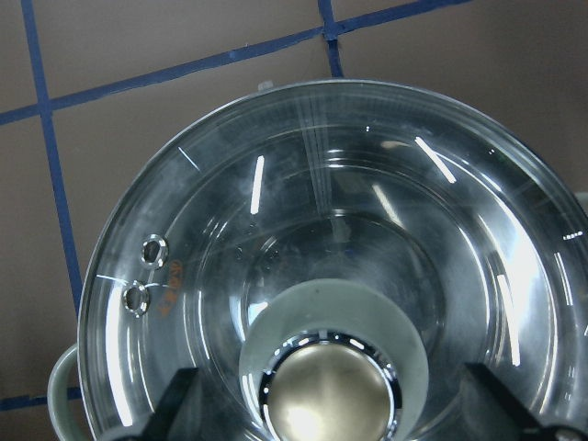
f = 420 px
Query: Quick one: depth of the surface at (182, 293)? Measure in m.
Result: Estimated at 0.222 meters.
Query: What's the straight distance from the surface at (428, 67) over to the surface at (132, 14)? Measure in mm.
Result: Best guess: 241 millimeters.
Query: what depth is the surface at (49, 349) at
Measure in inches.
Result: Looks like 13.9 inches.
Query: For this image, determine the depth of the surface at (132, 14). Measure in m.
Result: The surface at (132, 14) sits about 0.346 meters away.
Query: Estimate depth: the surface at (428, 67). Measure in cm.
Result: It's roughly 31.6 centimeters from the lens.
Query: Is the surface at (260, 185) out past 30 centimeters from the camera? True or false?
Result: false
